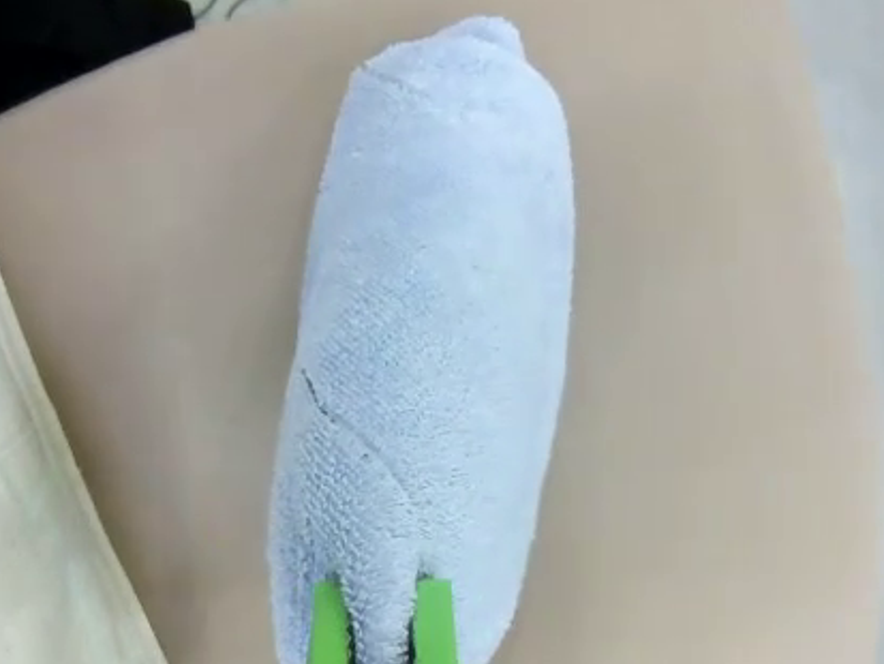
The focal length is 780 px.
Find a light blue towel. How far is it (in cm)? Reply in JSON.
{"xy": [435, 305], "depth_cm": 15.7}
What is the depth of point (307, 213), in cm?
26.7
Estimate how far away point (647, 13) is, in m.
0.243
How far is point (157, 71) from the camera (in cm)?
25.4
